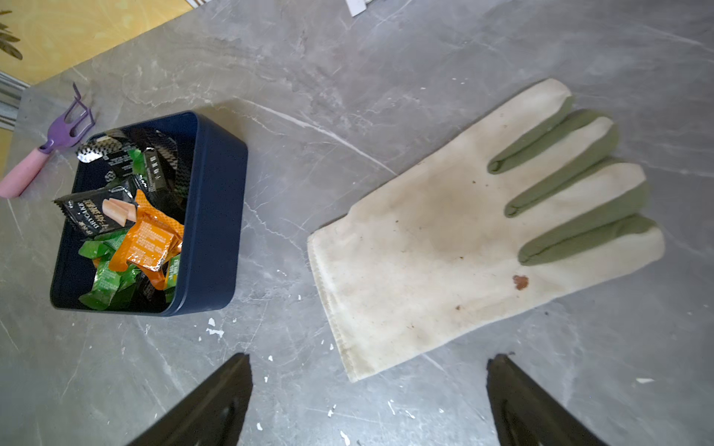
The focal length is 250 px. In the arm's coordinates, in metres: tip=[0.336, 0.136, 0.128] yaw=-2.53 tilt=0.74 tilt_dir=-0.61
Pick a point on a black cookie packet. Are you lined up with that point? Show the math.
Black cookie packet: at (80, 205)
Spot straight below the gripper: (408, 324)
Offset right in the picture ≈ -0.325 m
Offset up in the picture ≈ 0.103 m
Picture right, in the arm's axes = (cos(yaw), sin(yaw)) = (cos(-2.53), sin(-2.53)) = (-0.819, -0.574)
Picture up, in the arm's axes = (-sin(yaw), cos(yaw)) = (0.574, -0.819)
Move = offset right * picture right + offset up * picture up = -0.325 * (-0.819, -0.574) + 0.103 * (0.574, -0.819) = (0.325, 0.102) m
Target = tip + move = (0.336, 0.136) + (0.325, 0.102) = (0.661, 0.238) m
Length of the move = sqrt(0.325^2 + 0.102^2) = 0.341 m
Lined up (within 0.02 m)? 0.341 >= 0.02, so no
